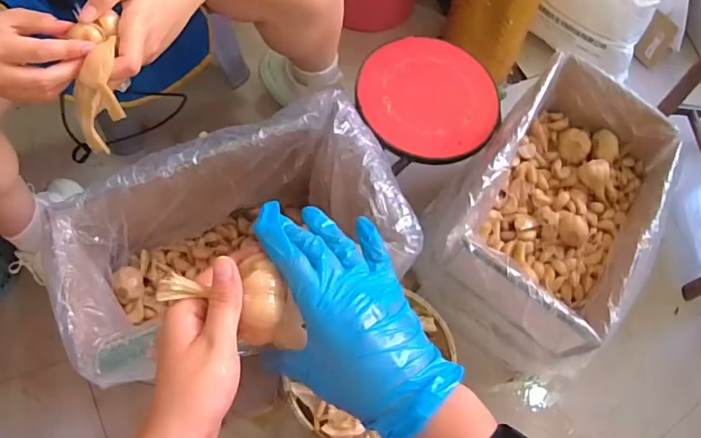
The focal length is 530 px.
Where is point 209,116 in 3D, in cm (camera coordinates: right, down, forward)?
(-28.9, -21.5, 106.1)

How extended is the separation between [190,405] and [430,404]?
14.2 cm

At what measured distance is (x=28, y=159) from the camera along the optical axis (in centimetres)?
92.8

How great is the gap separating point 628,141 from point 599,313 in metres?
0.32

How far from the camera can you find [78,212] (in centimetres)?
61.7

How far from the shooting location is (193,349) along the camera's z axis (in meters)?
0.30

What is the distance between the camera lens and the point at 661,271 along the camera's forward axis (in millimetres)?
923

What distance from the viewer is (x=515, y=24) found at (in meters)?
0.88

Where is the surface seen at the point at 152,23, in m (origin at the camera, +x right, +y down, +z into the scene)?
(-0.150, -0.154, 0.372)

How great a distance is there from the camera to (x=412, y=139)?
75.4cm

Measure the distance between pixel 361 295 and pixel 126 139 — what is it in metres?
0.82

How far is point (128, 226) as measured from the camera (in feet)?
2.32

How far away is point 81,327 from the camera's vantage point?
0.57 meters

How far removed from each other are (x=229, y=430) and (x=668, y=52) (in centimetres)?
124.0

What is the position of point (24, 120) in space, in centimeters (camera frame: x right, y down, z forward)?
(-64.4, -20.0, 90.3)

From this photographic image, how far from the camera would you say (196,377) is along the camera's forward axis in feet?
0.97
